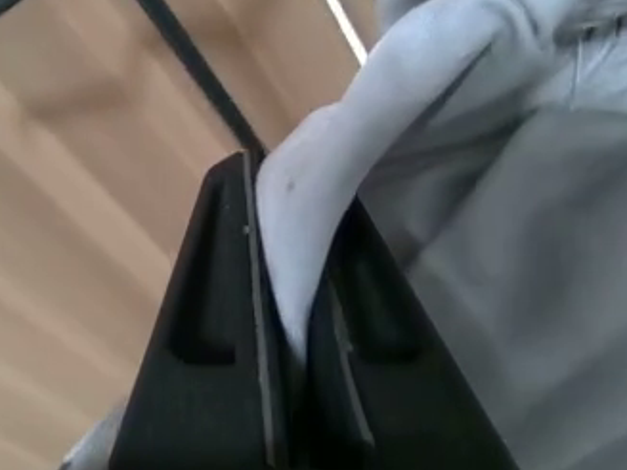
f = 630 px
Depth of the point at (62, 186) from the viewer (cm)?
78.6 cm
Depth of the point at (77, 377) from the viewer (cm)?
104.8 cm
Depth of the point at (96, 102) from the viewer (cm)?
71.5 cm
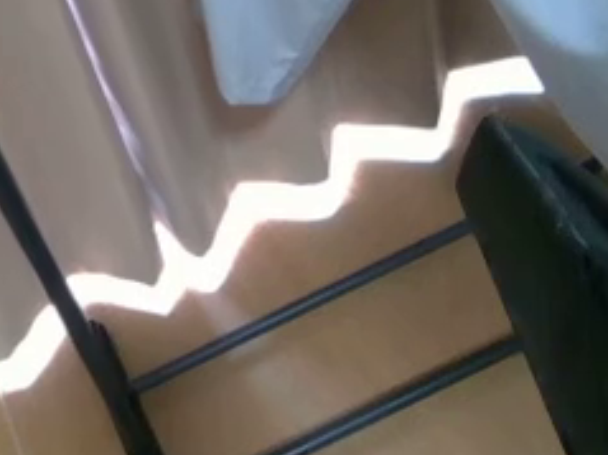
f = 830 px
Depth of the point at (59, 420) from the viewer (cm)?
93.7 cm
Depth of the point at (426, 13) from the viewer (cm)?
96.4 cm
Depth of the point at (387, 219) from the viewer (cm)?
106.5 cm
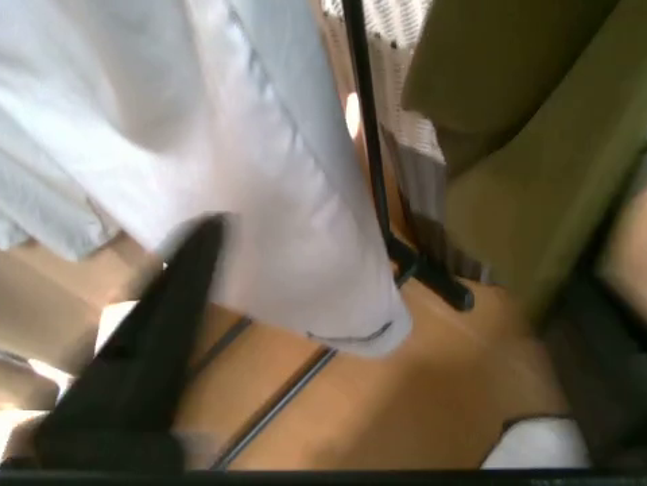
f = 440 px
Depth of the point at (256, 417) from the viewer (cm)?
71.5 cm
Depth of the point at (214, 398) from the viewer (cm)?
73.7 cm
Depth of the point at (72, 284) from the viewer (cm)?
67.0 cm
